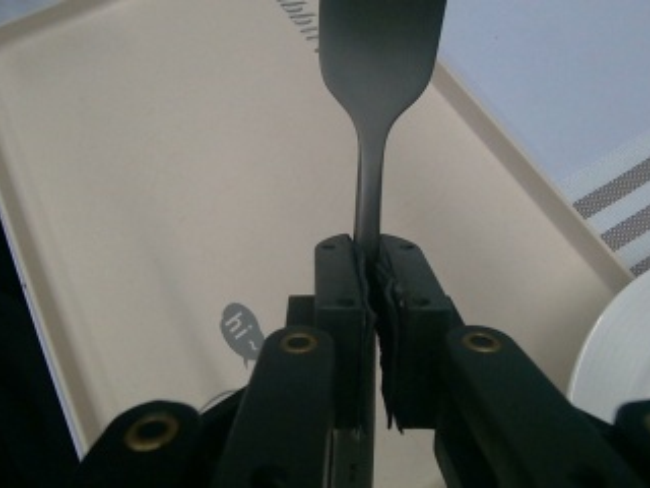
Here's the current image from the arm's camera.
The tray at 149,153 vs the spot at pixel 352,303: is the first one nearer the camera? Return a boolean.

False

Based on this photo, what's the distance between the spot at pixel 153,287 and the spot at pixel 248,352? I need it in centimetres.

~6.4 cm

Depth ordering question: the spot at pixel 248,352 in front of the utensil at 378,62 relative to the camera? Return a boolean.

False

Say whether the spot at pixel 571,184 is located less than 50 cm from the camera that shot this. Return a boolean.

True

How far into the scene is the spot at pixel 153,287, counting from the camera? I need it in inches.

~9.3 in

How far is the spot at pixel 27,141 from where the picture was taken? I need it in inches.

~10.8 in

